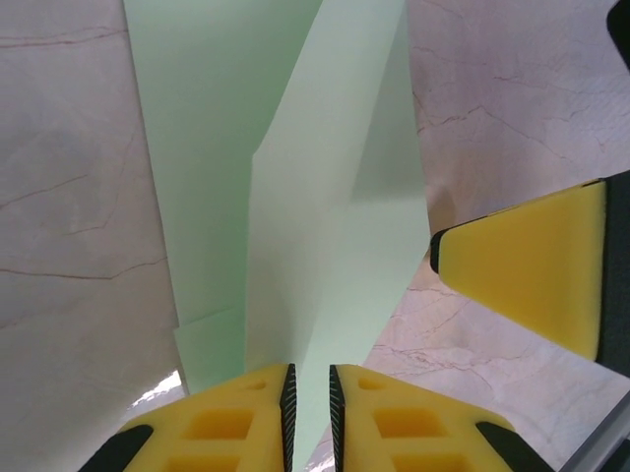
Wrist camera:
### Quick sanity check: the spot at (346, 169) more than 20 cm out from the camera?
no

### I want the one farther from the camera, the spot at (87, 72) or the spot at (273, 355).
the spot at (273, 355)

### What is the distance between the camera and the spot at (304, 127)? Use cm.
11.5 cm

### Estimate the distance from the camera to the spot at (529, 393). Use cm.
23.1 cm

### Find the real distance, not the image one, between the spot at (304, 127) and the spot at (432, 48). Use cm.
6.9 cm

